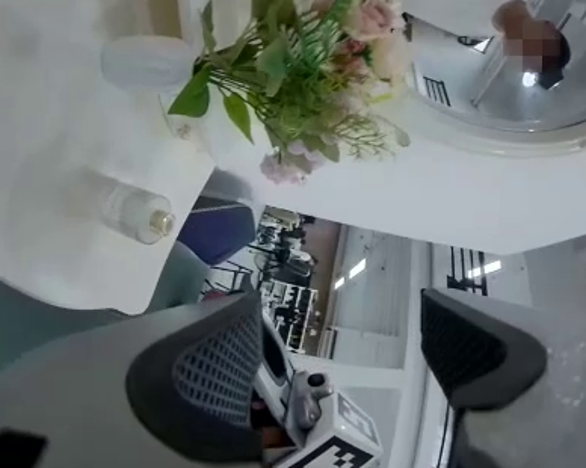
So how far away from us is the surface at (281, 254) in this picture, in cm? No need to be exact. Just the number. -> 330
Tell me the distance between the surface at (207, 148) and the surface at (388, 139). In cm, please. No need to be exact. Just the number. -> 31
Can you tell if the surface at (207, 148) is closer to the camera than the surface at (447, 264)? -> yep
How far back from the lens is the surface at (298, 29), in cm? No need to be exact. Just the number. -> 11
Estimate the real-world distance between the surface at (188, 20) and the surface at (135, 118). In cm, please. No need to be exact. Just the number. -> 15
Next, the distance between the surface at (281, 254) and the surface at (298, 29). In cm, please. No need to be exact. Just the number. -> 323
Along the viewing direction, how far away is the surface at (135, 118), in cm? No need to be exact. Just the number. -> 26
